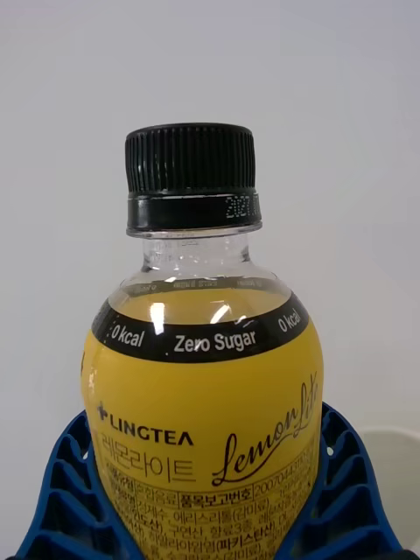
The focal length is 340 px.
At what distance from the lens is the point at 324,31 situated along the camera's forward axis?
344 millimetres

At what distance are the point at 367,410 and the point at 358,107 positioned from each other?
295 mm

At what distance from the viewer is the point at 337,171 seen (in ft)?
1.092

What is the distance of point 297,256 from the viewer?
346 millimetres

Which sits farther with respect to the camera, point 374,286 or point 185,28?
point 185,28

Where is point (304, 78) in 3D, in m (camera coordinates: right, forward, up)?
(0.097, 0.346, 0.206)

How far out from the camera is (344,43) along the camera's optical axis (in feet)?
1.115

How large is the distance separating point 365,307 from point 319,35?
27.8 centimetres

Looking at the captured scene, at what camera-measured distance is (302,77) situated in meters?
0.346

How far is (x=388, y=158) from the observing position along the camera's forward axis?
1.048 ft

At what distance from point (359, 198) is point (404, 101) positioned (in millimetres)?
101

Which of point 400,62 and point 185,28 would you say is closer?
point 400,62

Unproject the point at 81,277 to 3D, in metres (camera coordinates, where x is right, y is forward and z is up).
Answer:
(-0.145, 0.392, 0.003)

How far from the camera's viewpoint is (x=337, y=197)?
1.092 ft

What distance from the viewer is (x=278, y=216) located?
351mm

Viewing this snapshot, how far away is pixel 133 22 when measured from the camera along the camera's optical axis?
37.5cm

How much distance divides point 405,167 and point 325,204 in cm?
7.7

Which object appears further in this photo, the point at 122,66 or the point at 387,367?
the point at 122,66

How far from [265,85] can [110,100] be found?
0.559 ft

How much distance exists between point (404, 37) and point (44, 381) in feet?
1.751

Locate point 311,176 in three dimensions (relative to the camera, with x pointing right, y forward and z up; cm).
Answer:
(10.3, 34.0, 10.4)
